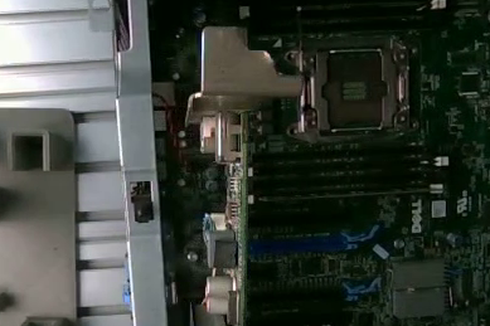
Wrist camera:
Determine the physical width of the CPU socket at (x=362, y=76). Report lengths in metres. The CPU socket at (x=362, y=76): about 0.073 metres.
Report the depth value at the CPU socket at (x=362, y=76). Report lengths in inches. It's 14.8 inches away.
